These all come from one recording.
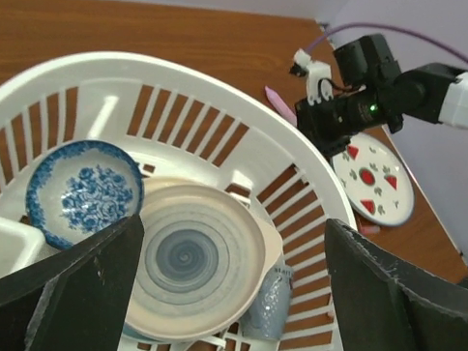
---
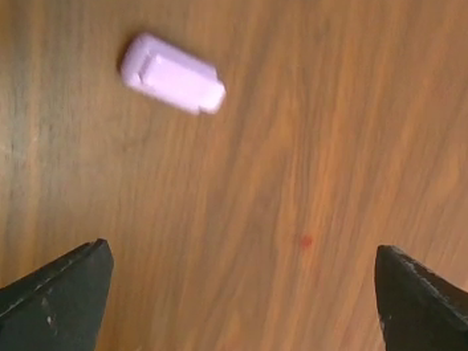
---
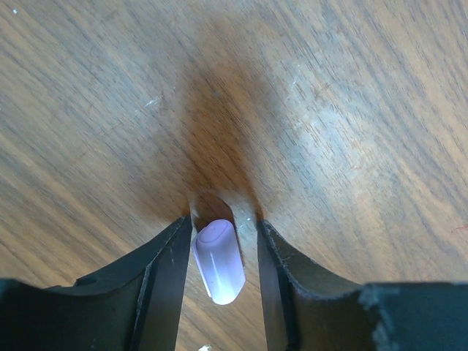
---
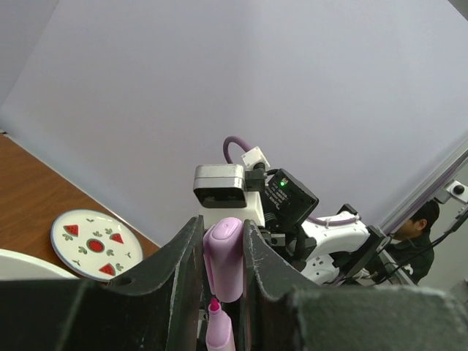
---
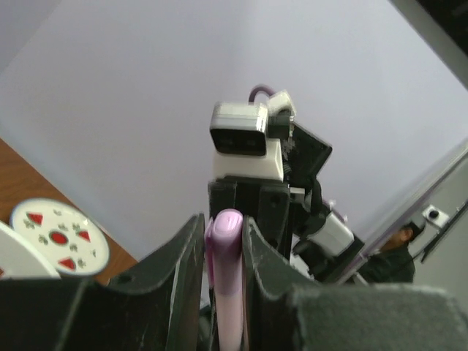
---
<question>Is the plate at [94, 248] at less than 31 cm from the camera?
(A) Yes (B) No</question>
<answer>B</answer>
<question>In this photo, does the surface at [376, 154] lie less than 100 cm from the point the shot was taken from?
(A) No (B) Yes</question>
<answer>B</answer>
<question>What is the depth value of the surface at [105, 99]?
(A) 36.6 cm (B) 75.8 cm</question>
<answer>B</answer>
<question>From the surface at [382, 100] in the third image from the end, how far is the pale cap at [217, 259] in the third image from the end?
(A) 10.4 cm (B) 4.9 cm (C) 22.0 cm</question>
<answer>A</answer>
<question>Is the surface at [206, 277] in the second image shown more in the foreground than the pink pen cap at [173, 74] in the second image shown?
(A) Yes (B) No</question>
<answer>B</answer>
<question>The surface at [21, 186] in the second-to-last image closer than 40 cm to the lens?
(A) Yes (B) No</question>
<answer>B</answer>
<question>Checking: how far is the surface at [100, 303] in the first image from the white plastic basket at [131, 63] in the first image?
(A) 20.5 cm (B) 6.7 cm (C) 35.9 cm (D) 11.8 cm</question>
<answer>C</answer>
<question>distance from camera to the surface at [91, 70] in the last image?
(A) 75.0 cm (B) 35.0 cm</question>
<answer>A</answer>
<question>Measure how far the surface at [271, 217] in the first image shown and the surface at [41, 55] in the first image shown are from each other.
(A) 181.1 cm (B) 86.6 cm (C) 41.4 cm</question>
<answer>C</answer>
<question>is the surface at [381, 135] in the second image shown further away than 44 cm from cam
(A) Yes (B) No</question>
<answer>B</answer>
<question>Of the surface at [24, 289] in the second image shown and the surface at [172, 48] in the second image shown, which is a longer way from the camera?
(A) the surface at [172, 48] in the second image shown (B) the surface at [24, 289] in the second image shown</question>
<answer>A</answer>
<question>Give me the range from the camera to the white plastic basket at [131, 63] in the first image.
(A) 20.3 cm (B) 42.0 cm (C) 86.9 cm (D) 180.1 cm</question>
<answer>B</answer>
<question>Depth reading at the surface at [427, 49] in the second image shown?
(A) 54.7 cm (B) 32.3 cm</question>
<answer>B</answer>
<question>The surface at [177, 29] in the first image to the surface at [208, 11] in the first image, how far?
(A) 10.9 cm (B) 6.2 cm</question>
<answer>A</answer>
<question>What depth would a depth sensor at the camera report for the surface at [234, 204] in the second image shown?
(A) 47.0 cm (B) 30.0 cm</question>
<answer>B</answer>
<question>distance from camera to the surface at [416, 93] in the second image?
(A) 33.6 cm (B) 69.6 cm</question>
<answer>A</answer>
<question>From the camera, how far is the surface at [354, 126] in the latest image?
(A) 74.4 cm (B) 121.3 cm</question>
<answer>A</answer>
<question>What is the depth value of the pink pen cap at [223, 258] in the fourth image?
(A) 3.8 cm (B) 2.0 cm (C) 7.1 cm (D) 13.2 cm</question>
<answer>D</answer>
